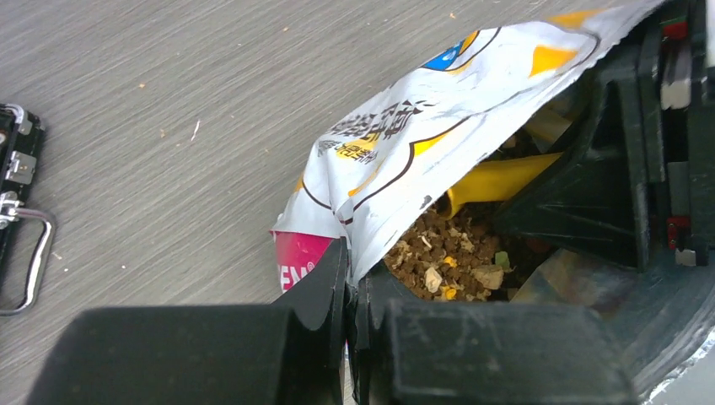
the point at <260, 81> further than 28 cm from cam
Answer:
Yes
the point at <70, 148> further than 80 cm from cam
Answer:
No
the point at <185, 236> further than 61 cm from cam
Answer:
No
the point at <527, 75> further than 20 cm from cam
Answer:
No
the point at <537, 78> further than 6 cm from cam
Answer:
Yes
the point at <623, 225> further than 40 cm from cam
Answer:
No
